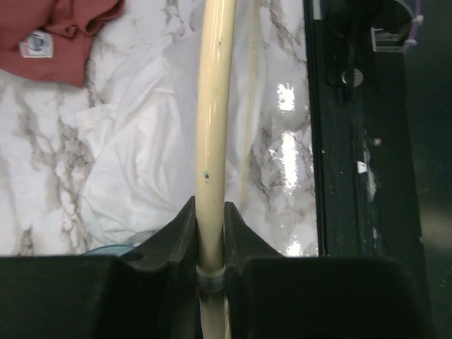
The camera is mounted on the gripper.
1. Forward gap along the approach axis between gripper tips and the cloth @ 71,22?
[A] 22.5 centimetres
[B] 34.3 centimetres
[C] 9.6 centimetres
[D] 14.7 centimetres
[B] 34.3 centimetres
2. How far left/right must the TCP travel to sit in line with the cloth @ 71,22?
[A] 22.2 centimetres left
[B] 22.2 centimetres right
[A] 22.2 centimetres left
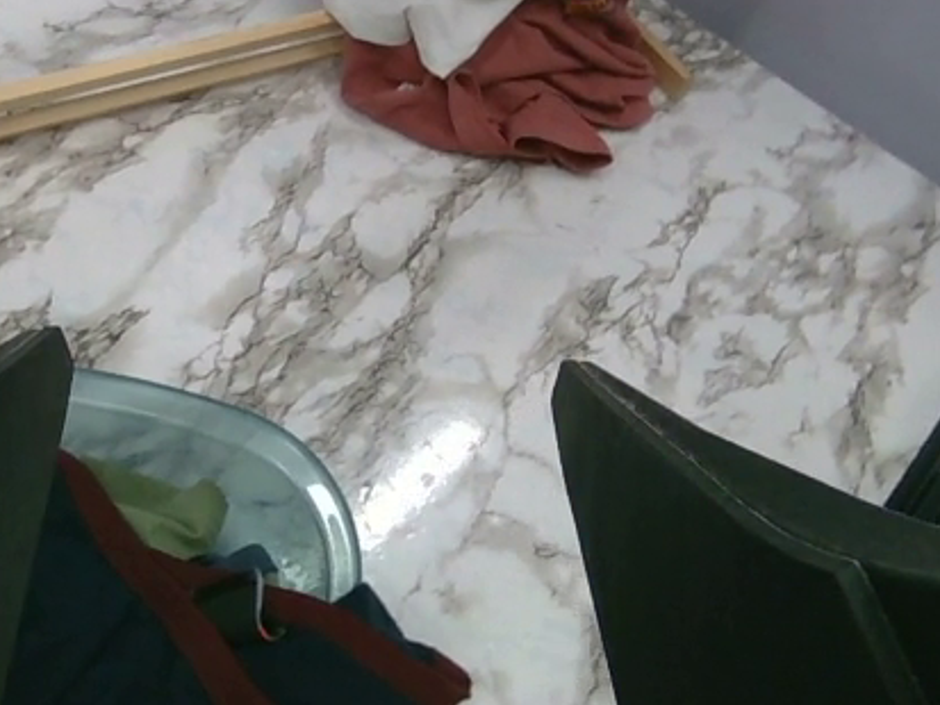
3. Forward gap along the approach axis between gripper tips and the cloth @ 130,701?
1.2 centimetres.
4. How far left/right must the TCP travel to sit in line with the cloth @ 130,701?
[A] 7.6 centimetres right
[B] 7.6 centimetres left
[B] 7.6 centimetres left
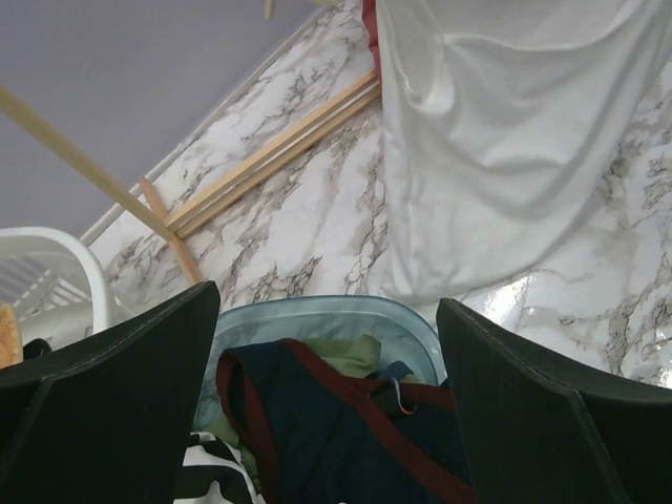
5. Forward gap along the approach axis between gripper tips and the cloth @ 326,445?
1.3 centimetres.
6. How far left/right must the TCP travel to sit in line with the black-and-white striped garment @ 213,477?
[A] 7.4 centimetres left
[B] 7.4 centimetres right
[A] 7.4 centimetres left
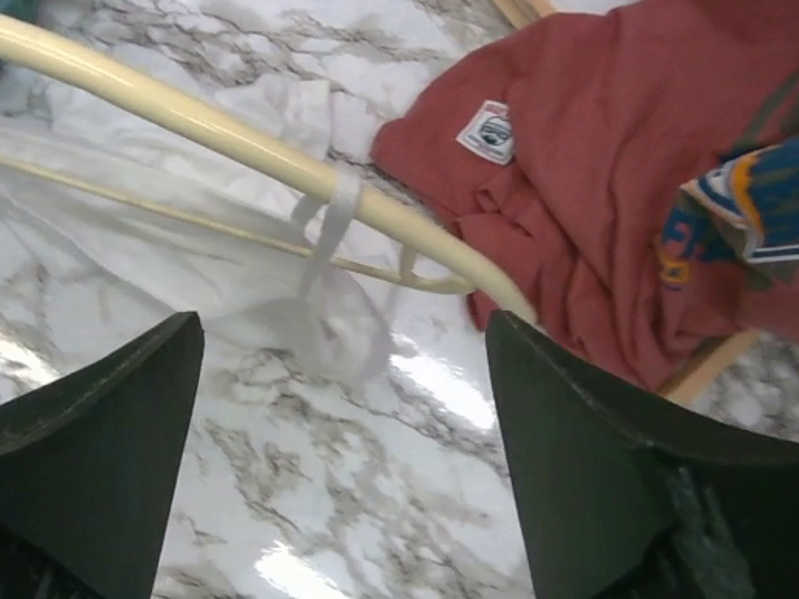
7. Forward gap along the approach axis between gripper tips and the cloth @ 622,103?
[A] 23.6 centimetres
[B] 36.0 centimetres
[A] 23.6 centimetres
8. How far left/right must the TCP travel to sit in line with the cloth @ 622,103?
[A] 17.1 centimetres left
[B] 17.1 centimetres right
[B] 17.1 centimetres right
